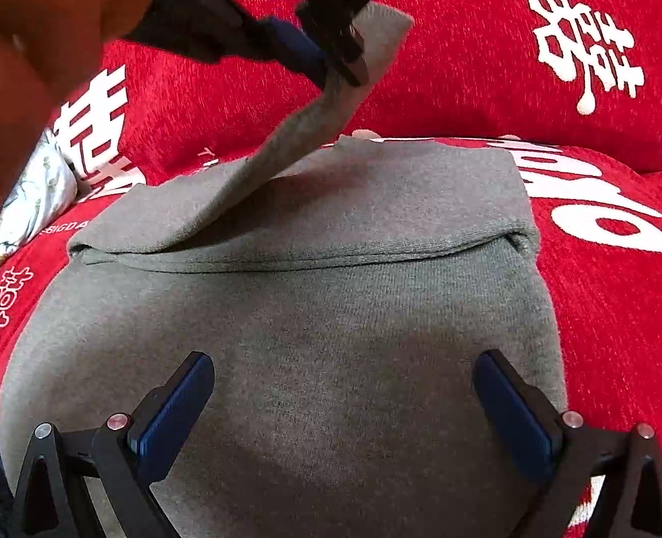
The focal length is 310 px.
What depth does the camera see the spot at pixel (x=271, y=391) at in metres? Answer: Estimated at 0.117 m.
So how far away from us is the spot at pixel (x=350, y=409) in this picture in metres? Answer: The camera is 0.105 m from the spot at pixel (x=350, y=409).
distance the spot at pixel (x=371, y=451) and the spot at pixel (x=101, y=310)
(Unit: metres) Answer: Roughly 0.205 m.
